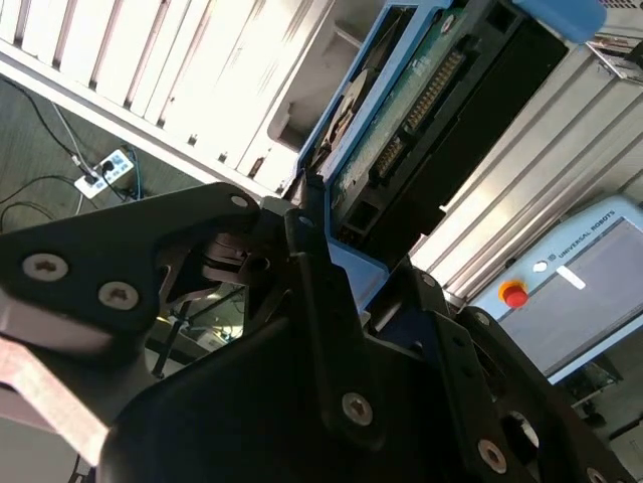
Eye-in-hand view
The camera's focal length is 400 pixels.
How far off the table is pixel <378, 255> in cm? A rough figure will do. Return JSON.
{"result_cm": 35}
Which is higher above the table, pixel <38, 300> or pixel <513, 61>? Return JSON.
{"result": "pixel <38, 300>"}
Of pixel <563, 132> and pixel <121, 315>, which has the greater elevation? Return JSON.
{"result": "pixel <121, 315>"}
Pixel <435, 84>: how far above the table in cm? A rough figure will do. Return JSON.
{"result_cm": 34}
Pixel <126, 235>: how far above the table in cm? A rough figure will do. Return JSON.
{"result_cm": 39}
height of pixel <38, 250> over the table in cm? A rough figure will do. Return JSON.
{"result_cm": 41}
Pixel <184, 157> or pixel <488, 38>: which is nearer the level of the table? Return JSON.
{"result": "pixel <184, 157>"}
